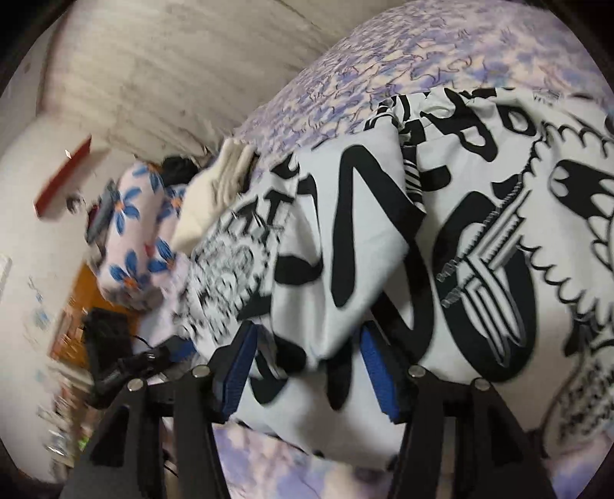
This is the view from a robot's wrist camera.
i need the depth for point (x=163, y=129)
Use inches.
45.8 in

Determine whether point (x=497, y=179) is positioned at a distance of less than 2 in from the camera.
No

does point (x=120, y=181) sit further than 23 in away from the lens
Yes

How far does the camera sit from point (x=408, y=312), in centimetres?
12.5 cm

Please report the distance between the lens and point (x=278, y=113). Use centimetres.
64.6 cm

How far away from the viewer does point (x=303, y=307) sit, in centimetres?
12.4 cm

